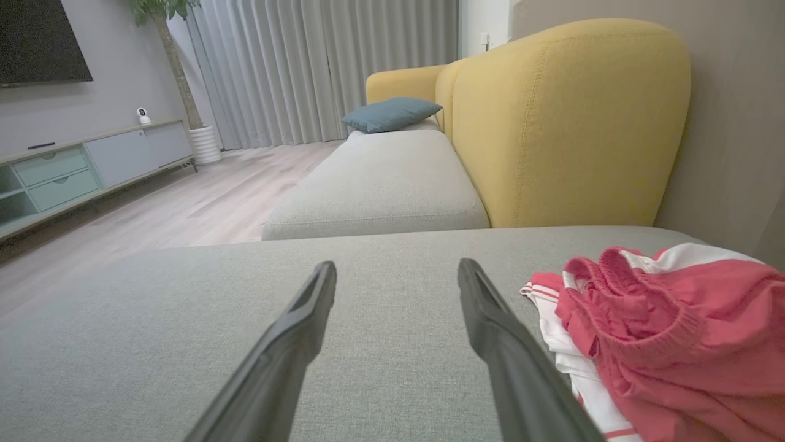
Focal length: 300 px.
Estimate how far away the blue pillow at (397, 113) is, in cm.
177.6
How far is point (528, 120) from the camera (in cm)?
53.5
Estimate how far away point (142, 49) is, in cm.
270.9
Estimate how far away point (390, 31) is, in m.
3.21
